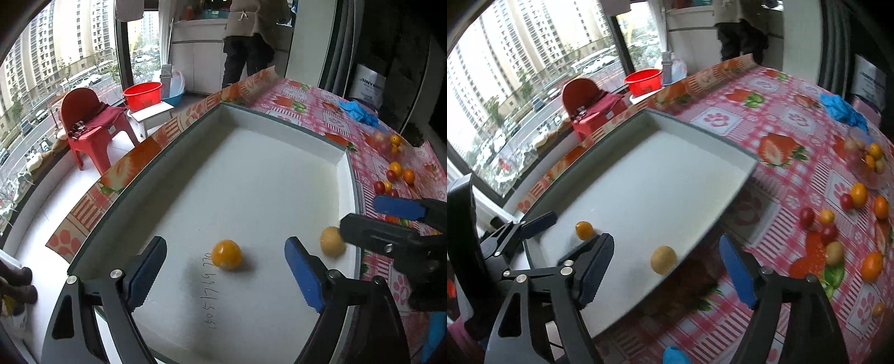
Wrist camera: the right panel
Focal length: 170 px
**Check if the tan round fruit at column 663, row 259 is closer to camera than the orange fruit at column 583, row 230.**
yes

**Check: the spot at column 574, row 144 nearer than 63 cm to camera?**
no

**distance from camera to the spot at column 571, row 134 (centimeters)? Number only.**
124.0

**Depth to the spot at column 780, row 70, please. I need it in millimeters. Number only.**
800

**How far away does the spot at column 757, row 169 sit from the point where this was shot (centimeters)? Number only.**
20.9

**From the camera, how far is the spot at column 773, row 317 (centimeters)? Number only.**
4.1

